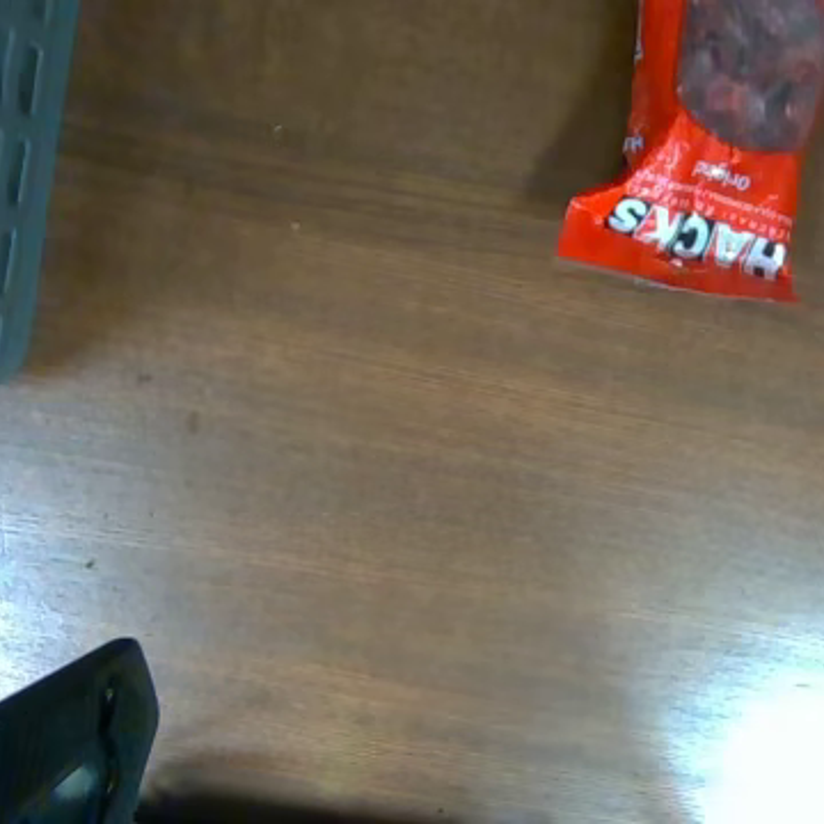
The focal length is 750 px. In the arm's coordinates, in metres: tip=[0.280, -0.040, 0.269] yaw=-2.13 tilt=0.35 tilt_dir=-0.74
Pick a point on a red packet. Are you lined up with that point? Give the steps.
Red packet: at (683, 227)
Where the gripper would land: (486, 416)
Error right in the picture ≈ 0.090 m
Error up in the picture ≈ 0.092 m
Picture right, in the arm's axes = (cos(yaw), sin(yaw)) = (cos(-2.13), sin(-2.13)) = (-0.531, -0.848)
Picture up, in the arm's axes = (-sin(yaw), cos(yaw)) = (0.848, -0.531)
Move = error right × picture right + error up × picture up = 0.090 × (-0.531, -0.848) + 0.092 × (0.848, -0.531) = (0.030, -0.125) m
Target = tip + move = (0.280, -0.040) + (0.030, -0.125) = (0.310, -0.165) m
Distance to move = √(0.030² + (-0.125)²) = 0.129 m
Lined up (within 0.02 m)? 0.129 ≥ 0.02, so no
